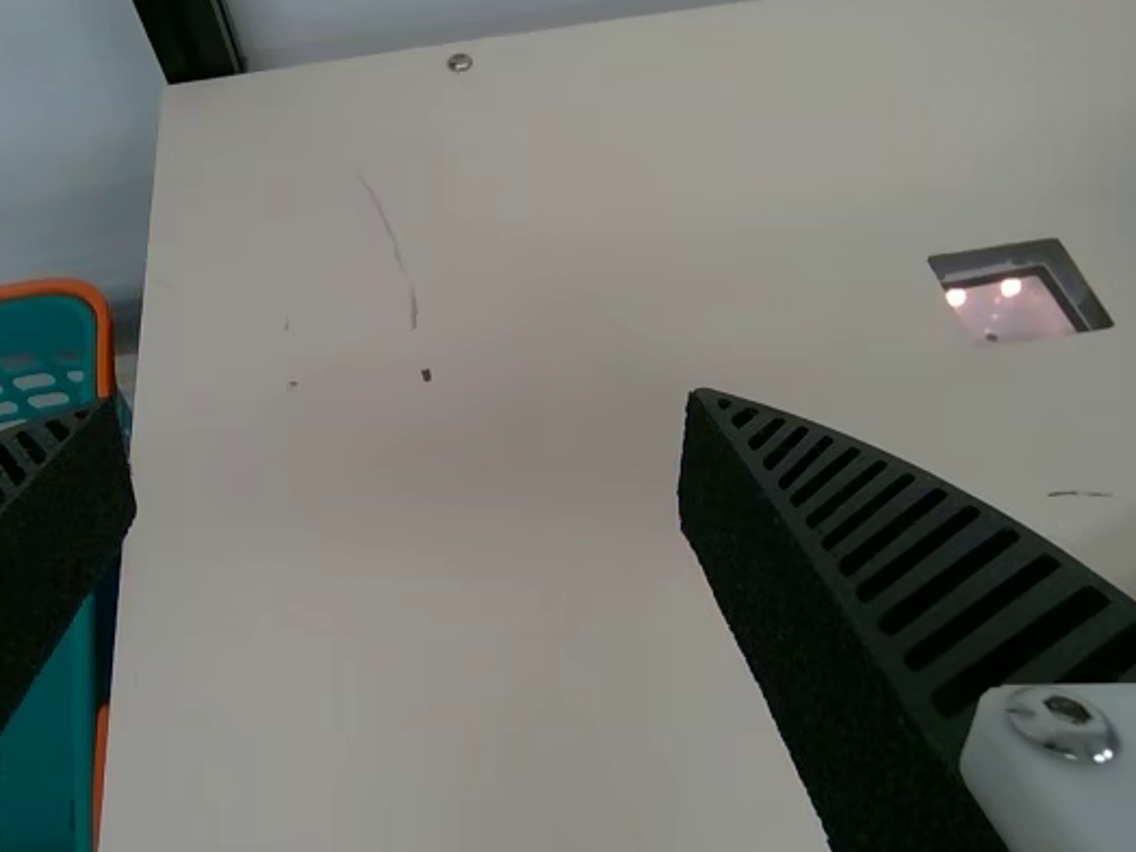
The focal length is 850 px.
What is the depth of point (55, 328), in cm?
47.3
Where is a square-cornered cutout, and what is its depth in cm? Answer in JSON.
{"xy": [1011, 293], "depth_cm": 36.9}
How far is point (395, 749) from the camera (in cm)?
29.0
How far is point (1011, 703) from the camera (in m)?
0.061
